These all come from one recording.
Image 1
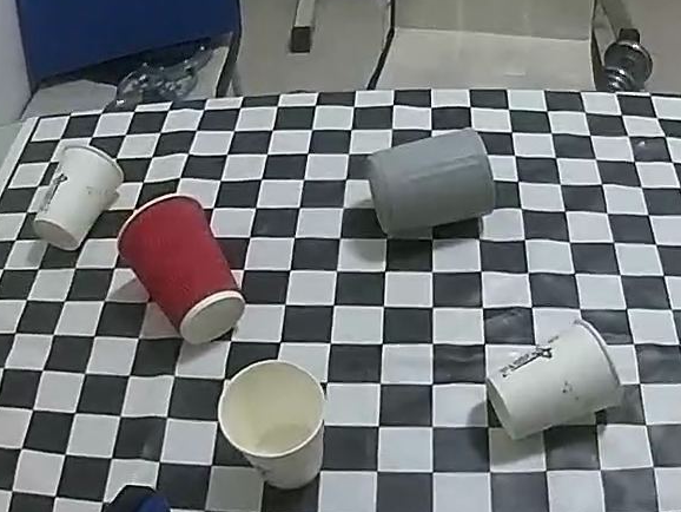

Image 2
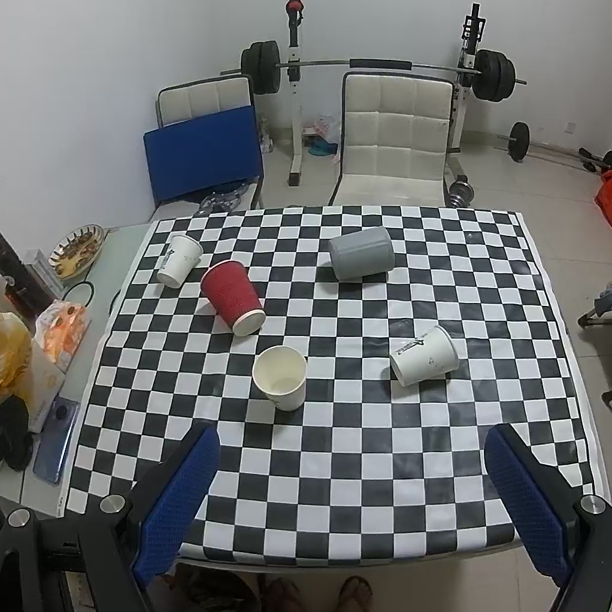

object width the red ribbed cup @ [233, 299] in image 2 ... 8 cm
